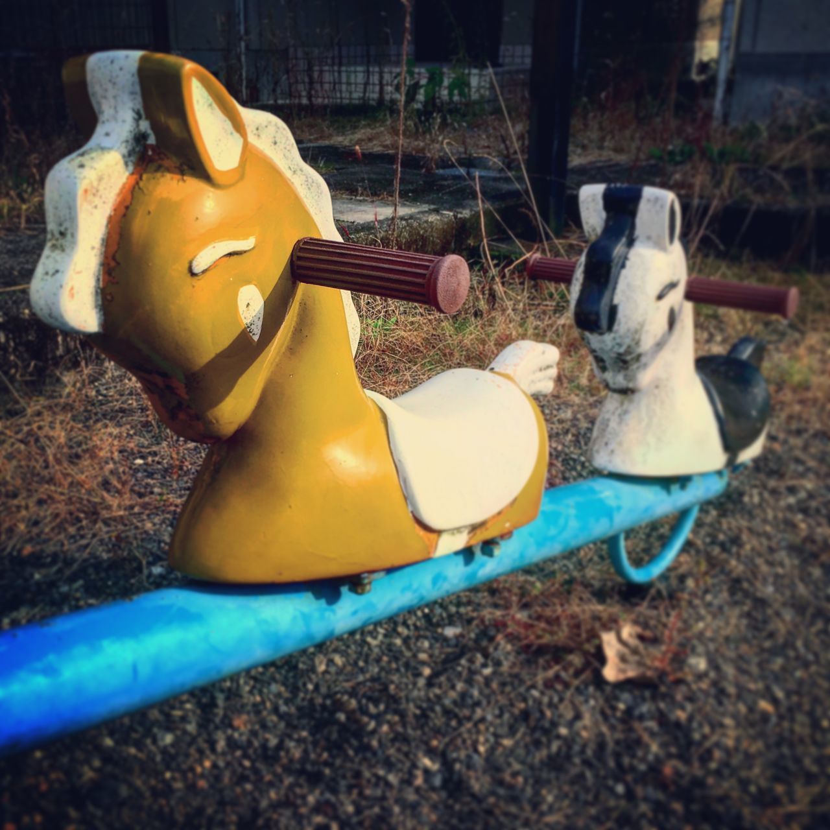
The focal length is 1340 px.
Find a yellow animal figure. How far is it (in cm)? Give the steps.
Pixel: (264, 342)
Endpoints: (65, 68), (438, 554)
Apparent size = √((438 - 65)² + (554 - 68)²) = 613 px
Physical size ≈ 49.5 cm
Depth = focal length · physical size / apparent size = 1340 · 49.5 / 613 = 108.2 cm
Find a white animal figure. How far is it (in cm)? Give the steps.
Pixel: (657, 346)
Endpoints: (602, 184), (699, 471)
Apparent size = √((699 - 602)² + (471 - 184)²) = 303 px
Physical size ≈ 33.5 cm
Depth = focal length · physical size / apparent size = 1340 · 33.5 / 303 = 148.2 cm
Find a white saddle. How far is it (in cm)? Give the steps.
Pixel: (461, 446)
Endpoints: (442, 529), (477, 369)
Apparent size = √((477 - 442)² + (529 - 369)²) = 164 px
Physical size ≈ 15.3 cm
Depth = focal length · physical size / apparent size = 1340 · 15.3 / 164 = 125.0 cm
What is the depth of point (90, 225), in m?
0.957
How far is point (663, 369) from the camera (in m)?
1.515
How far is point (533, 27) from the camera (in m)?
1.467
